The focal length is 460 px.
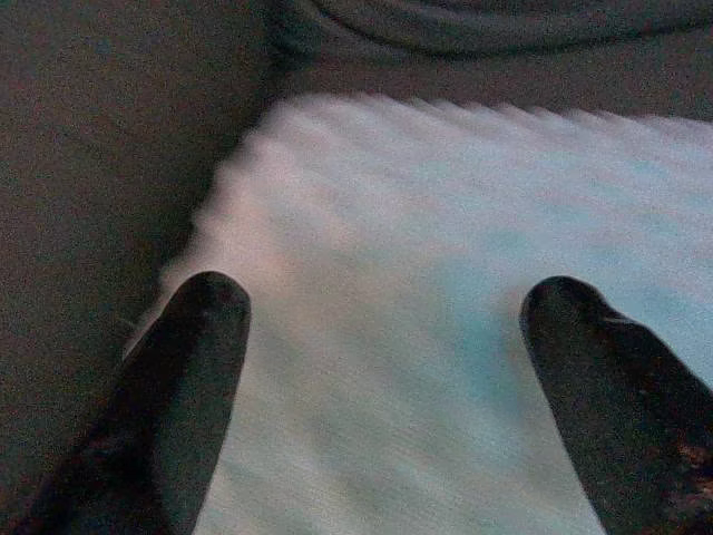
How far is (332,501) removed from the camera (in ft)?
0.328

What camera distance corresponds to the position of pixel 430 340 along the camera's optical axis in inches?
4.22

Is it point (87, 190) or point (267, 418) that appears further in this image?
point (87, 190)

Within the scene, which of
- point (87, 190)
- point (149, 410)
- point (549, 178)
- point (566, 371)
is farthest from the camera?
point (87, 190)

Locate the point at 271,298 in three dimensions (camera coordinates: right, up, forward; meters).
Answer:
(-0.022, -0.007, 0.115)

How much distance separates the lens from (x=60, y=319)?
0.161 metres

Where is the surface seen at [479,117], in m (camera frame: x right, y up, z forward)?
(0.041, 0.052, 0.153)

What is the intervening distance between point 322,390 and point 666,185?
112 millimetres

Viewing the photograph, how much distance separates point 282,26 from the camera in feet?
1.142

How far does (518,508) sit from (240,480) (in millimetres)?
61

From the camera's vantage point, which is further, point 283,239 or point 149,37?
point 149,37

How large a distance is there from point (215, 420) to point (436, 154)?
9.9 centimetres

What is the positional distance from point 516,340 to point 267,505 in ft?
0.224

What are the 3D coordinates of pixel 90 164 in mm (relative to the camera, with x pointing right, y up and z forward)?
(-109, 43, 183)

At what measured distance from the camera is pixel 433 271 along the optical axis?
0.115 metres

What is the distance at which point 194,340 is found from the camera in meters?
0.074

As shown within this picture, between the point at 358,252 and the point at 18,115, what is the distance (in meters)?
0.151

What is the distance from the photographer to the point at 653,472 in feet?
0.200

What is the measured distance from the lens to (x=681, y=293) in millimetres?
108

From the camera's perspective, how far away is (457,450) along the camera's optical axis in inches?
3.93

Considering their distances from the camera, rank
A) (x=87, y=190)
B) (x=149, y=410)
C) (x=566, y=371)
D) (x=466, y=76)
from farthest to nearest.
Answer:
(x=466, y=76) > (x=87, y=190) > (x=566, y=371) > (x=149, y=410)

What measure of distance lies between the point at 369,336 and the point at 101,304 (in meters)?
0.120

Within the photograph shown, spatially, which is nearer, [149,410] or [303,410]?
[149,410]
